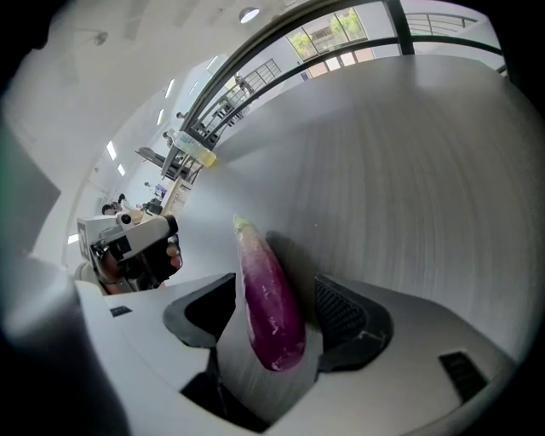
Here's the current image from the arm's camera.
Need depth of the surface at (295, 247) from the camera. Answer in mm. The camera is separated from the surface at (295, 247) by 133 millimetres.
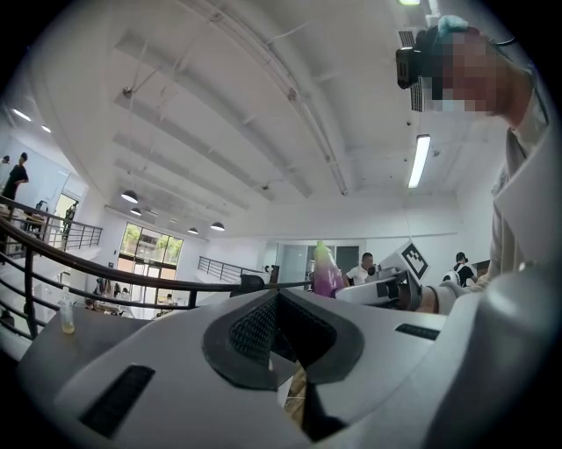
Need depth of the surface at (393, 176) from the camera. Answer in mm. The camera is separated from the surface at (393, 176) by 2481 millimetres.
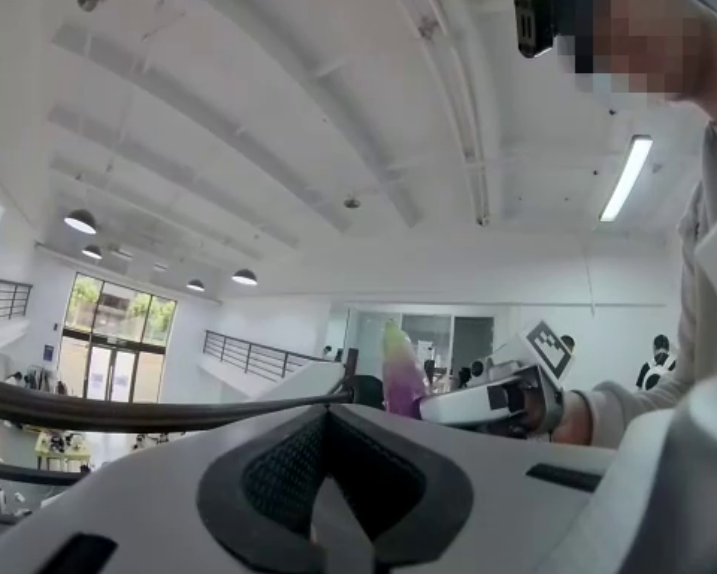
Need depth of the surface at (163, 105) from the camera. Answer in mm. The camera is separated from the surface at (163, 105) by 1850 millimetres.
